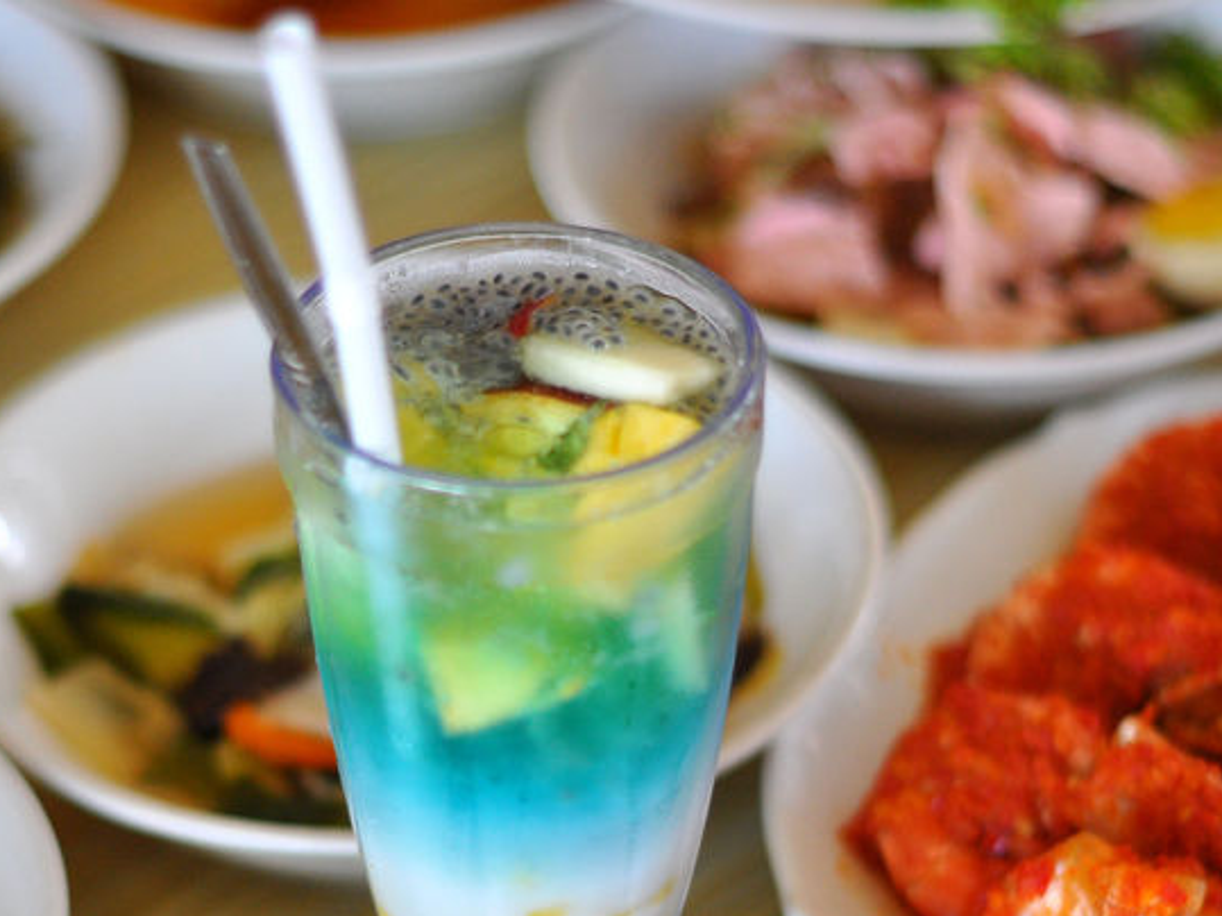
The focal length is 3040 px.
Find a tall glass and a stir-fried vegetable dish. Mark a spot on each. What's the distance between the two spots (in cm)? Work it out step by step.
Tall glass: at (538, 742), depth ≈ 46.6 cm
Stir-fried vegetable dish: at (211, 658), depth ≈ 63.5 cm
Difference across the image ≈ 6.8 cm
Depth difference = 63.5 - 46.6 = 16.9 cm
Total distance = √(difference across the image² + depth difference²) = √(6.8² + 16.9²) = 18.2 cm
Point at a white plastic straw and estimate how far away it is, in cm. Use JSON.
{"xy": [332, 232], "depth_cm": 42.4}
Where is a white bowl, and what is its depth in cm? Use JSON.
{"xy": [225, 425], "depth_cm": 69.2}
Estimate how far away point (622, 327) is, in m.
0.47
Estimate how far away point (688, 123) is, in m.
0.82
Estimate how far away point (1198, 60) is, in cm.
80.9
